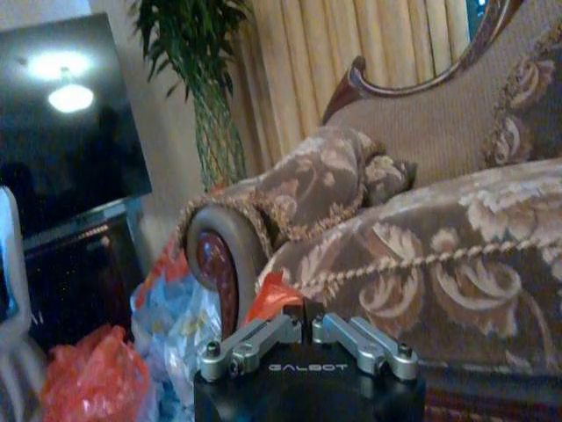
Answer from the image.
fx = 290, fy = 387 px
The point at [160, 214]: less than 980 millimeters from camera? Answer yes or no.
No

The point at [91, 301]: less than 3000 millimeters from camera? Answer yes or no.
Yes

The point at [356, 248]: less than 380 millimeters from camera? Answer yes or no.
No

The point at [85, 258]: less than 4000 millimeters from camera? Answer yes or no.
Yes

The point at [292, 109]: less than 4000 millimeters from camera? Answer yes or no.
Yes

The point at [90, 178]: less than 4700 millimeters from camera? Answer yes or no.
Yes

